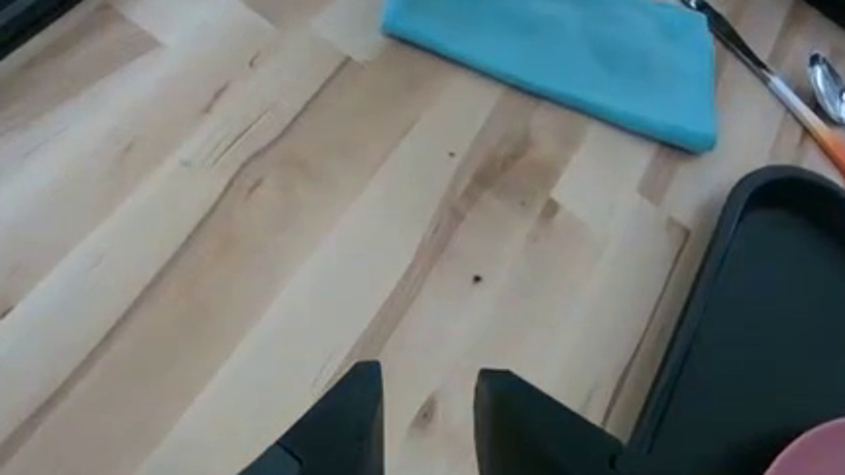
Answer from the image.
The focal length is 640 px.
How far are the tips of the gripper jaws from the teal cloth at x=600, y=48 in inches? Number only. 15.5
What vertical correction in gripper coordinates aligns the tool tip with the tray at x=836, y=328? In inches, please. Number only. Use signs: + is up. -4.2
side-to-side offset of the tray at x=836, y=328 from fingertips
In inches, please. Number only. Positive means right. 11.0
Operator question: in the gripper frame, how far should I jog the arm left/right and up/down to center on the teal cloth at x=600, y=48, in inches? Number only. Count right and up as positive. (5.6, 2.3)
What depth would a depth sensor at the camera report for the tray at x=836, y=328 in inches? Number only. 15.6
